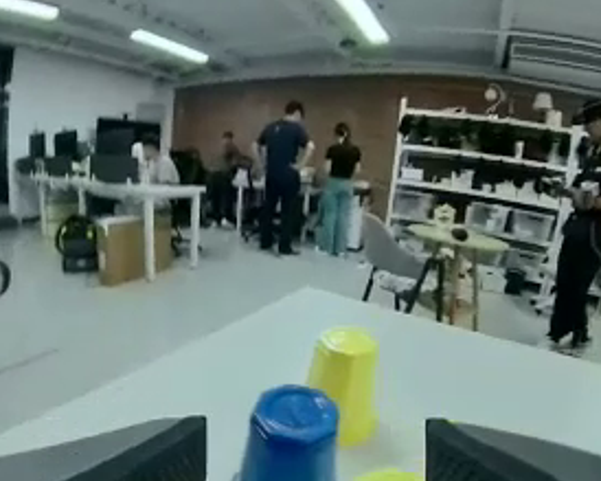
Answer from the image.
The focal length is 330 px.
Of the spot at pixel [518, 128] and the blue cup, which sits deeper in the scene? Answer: spot at pixel [518, 128]
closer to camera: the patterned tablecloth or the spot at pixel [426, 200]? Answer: Can't see any patterned tablecloth
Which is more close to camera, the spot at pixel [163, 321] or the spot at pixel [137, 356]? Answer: spot at pixel [137, 356]
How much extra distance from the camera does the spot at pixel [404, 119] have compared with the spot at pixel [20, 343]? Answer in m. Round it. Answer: 2.2
